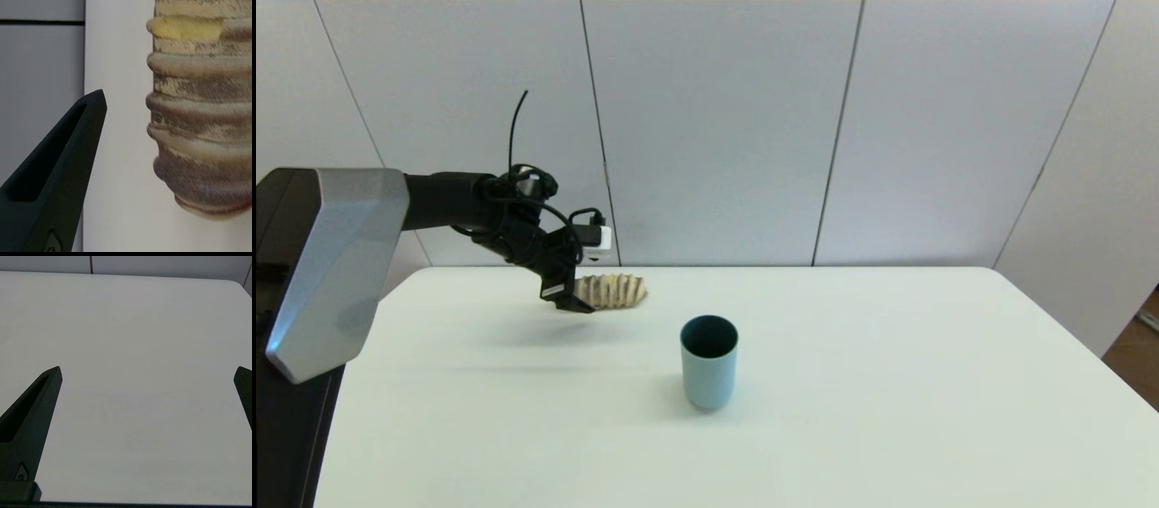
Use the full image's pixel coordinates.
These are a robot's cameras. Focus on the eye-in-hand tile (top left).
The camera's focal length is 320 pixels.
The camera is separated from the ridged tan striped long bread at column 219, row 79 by 12.7 cm.
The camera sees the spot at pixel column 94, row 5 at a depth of 21.7 cm.
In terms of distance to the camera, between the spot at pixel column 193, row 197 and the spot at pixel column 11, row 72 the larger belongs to the spot at pixel column 11, row 72.
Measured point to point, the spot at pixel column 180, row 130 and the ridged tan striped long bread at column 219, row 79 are 3.0 cm apart.
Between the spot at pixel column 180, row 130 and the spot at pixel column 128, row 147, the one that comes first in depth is the spot at pixel column 180, row 130.
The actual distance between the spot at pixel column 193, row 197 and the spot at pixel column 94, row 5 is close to 14.0 cm.
